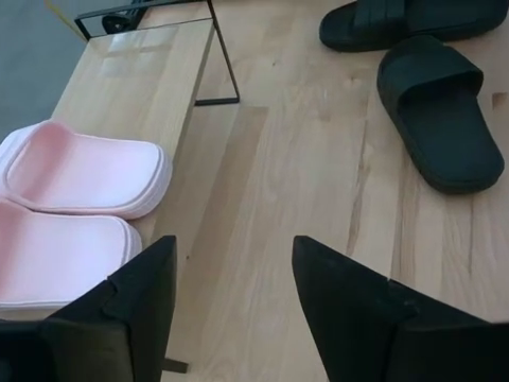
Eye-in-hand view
Set the gripper width for the black slide at pixel x=429, y=81: how wide is it?
Options: 0.338 m | 0.221 m | 0.145 m | 0.095 m
0.095 m
Depth estimate for the black slide at pixel x=429, y=81, please.
Options: 0.402 m | 0.207 m
0.402 m
